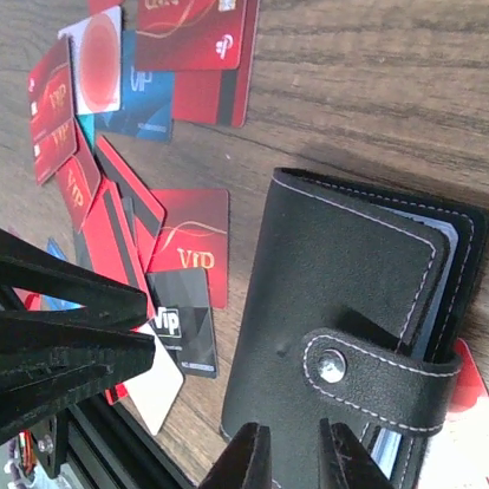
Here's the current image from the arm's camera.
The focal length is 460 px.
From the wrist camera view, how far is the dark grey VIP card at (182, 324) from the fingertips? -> ~15.1 cm
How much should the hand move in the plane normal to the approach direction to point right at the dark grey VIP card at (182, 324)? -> 5.6 cm left, then 4.7 cm down
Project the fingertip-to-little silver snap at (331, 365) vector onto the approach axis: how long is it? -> ~4.0 cm
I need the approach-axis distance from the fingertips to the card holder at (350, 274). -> ~5.4 cm
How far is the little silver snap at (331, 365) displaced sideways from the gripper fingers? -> 1.1 cm right
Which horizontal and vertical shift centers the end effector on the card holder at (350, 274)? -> 1.7 cm right, then 1.6 cm up
